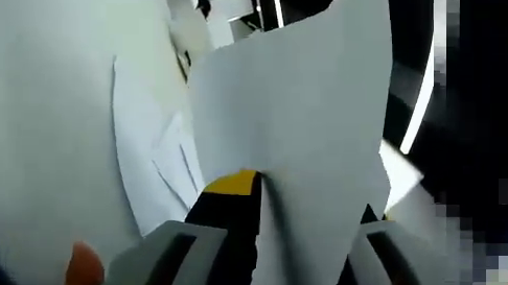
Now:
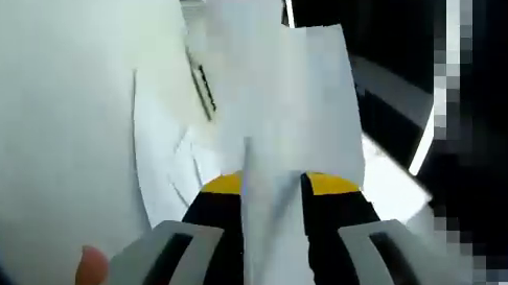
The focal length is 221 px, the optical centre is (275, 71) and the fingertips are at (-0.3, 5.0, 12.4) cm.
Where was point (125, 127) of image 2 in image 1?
[106, 117]
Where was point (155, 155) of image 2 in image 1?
[138, 143]
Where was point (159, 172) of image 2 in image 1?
[143, 161]
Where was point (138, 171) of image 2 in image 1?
[120, 161]
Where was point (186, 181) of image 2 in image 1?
[172, 167]
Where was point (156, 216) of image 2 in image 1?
[141, 207]
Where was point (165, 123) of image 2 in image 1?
[149, 111]
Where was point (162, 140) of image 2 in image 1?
[146, 128]
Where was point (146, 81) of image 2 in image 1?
[127, 70]
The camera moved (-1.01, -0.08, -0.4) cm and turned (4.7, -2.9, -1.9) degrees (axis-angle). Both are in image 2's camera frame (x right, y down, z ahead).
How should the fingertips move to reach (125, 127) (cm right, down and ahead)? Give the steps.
Same point in image 1: (106, 117)
Lens distortion: too large to triangulate
Depth ≈ 15.0 cm
Right of the camera ≈ -12.5 cm
Down from the camera ≈ 4.7 cm
From the fingertips = (right, down, depth) - fingertips = (-12.5, 4.7, 15.0) - (-0.3, 5.0, 12.4) = (-12.2, -0.3, 2.6) cm
Between the fingers? no
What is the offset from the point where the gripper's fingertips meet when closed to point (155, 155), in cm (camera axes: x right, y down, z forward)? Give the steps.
Same point in image 1: (138, 143)
Lens distortion: too large to triangulate
Depth ≈ 19.3 cm
Right of the camera ≈ -12.5 cm
Down from the camera ≈ 8.7 cm
From the fingertips = (right, down, depth) - fingertips = (-12.5, 8.7, 19.3) - (-0.3, 5.0, 12.4) = (-12.2, 3.7, 6.9) cm
Between the fingers? no
